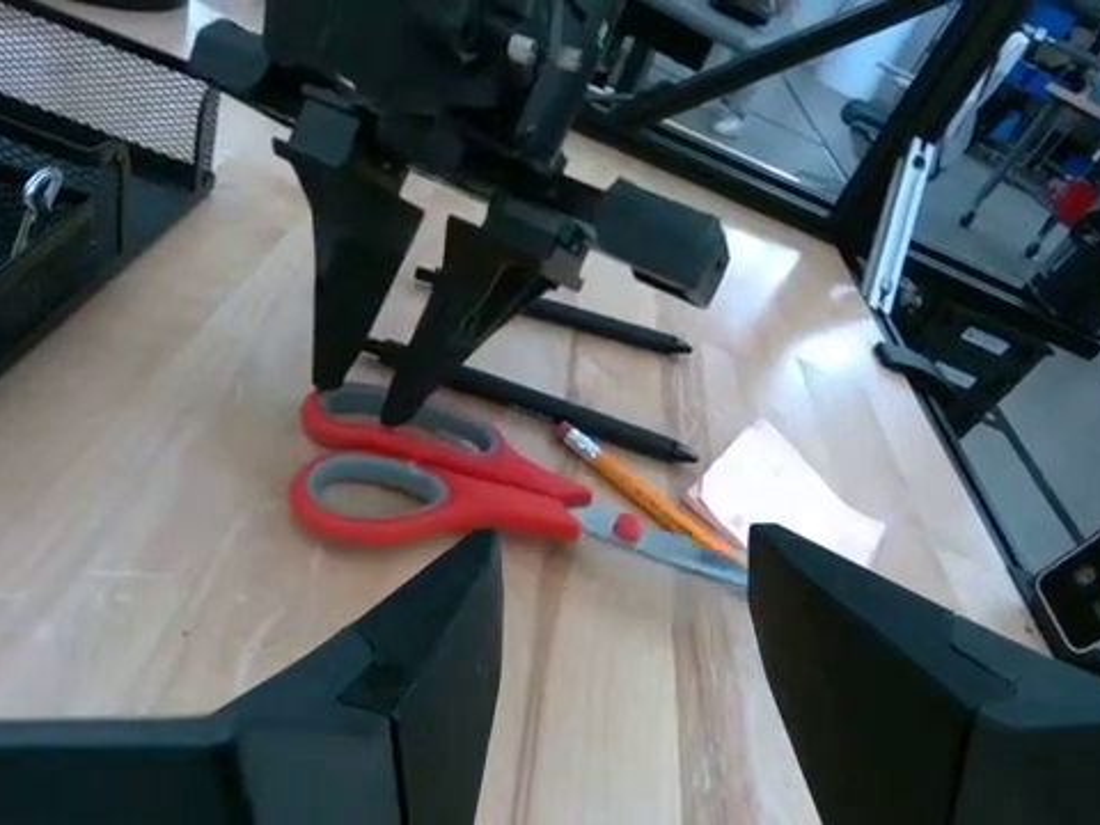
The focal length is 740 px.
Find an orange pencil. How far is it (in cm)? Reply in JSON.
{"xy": [608, 466], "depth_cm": 28.3}
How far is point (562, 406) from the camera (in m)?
0.30
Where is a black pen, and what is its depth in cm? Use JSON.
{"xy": [528, 402], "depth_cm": 29.5}
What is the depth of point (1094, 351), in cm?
67.8
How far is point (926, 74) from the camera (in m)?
0.57
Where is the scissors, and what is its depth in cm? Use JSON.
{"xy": [477, 484], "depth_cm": 24.4}
